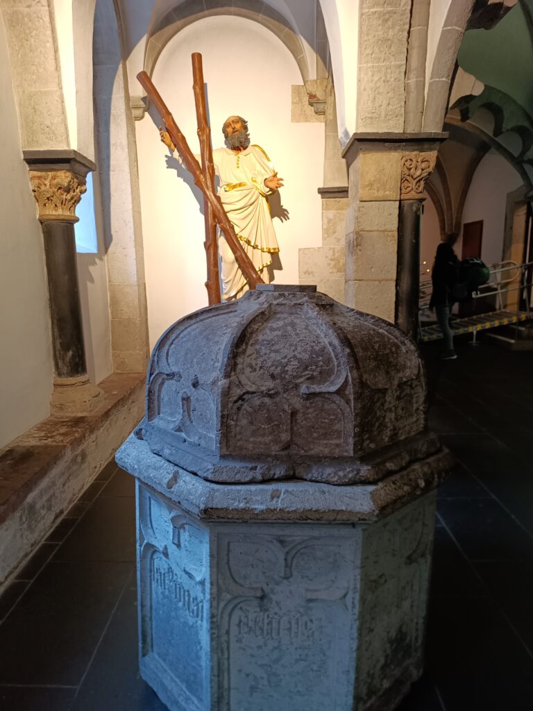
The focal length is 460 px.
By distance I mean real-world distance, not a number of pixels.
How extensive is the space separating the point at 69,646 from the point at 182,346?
48.3 inches

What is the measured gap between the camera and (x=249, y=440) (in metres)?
1.15

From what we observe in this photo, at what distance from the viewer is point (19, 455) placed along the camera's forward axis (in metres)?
2.44

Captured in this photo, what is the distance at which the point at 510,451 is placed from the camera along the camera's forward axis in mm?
3359

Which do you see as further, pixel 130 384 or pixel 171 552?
pixel 130 384

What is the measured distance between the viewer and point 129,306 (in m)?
4.47

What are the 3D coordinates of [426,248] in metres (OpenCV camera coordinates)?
(4.70, -3.13, 13.45)

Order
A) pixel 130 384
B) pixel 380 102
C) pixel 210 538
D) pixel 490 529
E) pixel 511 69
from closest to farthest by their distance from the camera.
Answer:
pixel 210 538 < pixel 490 529 < pixel 380 102 < pixel 130 384 < pixel 511 69

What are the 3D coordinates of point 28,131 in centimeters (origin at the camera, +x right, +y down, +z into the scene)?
(-145, -137, 280)

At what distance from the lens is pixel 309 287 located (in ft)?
4.88

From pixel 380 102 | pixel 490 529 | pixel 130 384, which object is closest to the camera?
pixel 490 529

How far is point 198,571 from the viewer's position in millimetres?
1214

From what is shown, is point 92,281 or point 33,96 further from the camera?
point 92,281

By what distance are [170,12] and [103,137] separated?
5.01 feet

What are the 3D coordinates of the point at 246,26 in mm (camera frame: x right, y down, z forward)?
(-215, -3445, 4793)

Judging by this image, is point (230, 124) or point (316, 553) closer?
point (316, 553)

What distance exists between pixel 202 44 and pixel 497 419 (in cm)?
476

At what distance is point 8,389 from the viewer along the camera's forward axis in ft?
8.48

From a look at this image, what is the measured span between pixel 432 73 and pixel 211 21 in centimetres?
290

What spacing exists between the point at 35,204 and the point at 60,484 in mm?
1766

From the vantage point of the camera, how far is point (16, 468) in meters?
2.28

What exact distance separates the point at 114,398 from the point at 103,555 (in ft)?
5.17

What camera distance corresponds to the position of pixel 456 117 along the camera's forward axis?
21.7 ft
